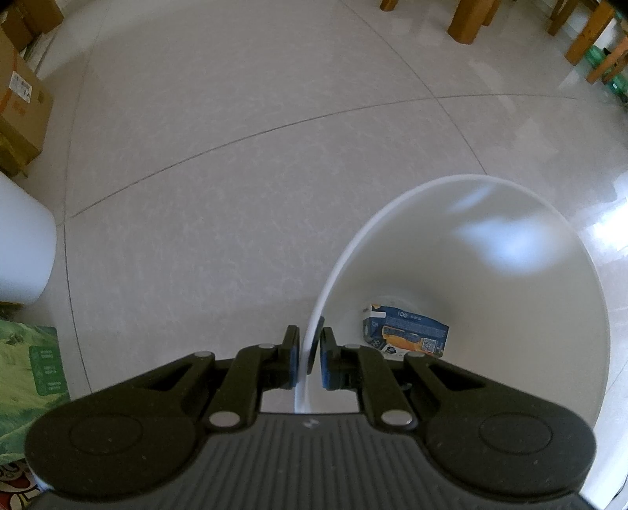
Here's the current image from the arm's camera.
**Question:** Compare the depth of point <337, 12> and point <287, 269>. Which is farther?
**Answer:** point <337, 12>

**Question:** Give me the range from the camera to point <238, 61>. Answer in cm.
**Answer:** 51.6 centimetres

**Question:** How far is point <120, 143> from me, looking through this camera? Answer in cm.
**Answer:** 46.3 centimetres

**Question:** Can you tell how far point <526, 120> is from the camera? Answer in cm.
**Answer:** 52.0 centimetres

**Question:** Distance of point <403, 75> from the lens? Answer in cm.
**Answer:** 52.1 centimetres

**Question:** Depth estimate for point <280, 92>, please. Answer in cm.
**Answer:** 49.4 centimetres

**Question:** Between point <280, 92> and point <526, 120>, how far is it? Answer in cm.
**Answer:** 59.5 centimetres

